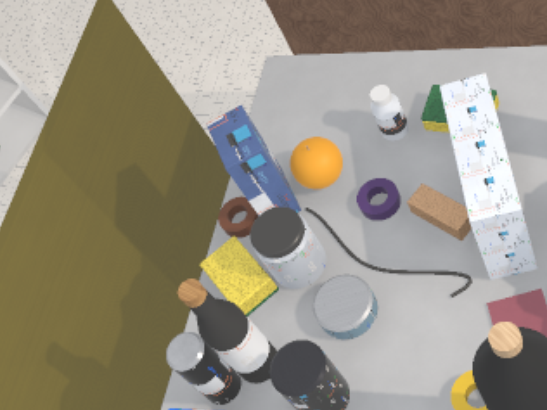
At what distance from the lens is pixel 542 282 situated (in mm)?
1218

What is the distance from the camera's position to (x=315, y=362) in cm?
115.1

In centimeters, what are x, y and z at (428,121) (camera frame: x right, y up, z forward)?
(23.0, 12.3, 138.4)

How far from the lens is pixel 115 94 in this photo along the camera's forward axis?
1.608 meters

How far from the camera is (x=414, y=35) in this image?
1.606 metres

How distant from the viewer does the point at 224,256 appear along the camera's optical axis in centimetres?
137.3

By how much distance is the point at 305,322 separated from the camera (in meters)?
1.312

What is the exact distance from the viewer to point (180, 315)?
183.2 centimetres

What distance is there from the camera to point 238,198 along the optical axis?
4.734ft

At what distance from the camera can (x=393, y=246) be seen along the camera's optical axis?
4.346 feet
